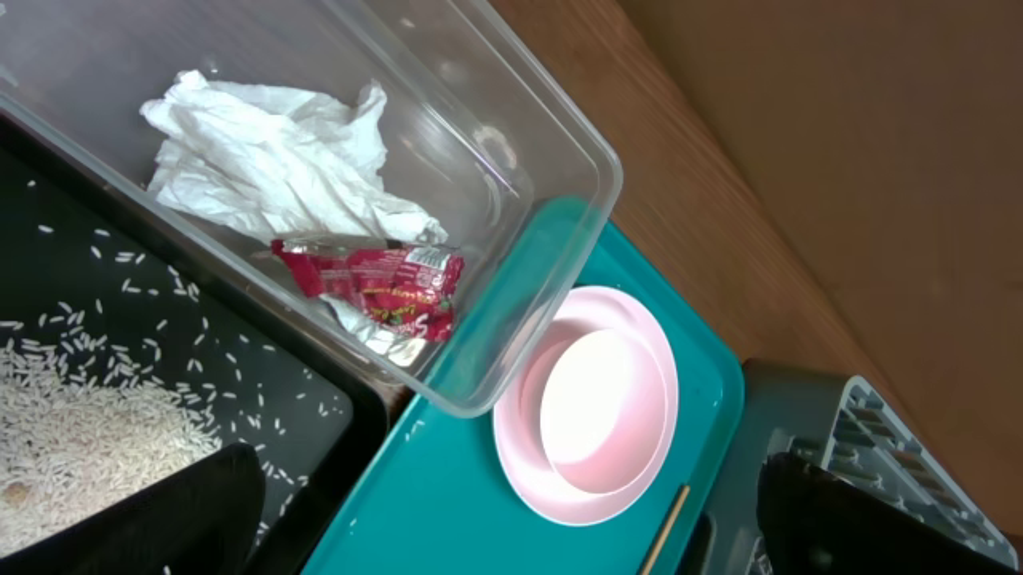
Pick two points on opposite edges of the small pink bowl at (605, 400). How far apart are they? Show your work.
Physical size: about 13.2 cm
Edge pixels: (603, 329), (603, 494)
Size in pixels = 494 - 329 = 165 px
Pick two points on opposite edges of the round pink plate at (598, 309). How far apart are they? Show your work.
Physical size: about 18.5 cm
Edge pixels: (531, 509), (654, 320)
Size in pixels = sqrt((654 - 531)^2 + (509 - 320)^2) = 225 px
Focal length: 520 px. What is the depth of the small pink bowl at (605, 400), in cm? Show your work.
Distance from the camera = focal length * physical size / size in pixels = 520 * 13.2 / 165 = 41.6 cm
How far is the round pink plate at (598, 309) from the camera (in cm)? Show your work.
Distance from the camera = focal length * physical size / size in pixels = 520 * 18.5 / 225 = 42.8 cm
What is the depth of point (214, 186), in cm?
26.7
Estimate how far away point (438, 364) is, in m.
0.354
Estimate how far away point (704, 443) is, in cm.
50.6
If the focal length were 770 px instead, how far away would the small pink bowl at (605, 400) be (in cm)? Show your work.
Distance from the camera = focal length * physical size / size in pixels = 770 * 13.2 / 165 = 61.6 cm
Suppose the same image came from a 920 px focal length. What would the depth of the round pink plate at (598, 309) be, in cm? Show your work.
Distance from the camera = focal length * physical size / size in pixels = 920 * 18.5 / 225 = 75.6 cm
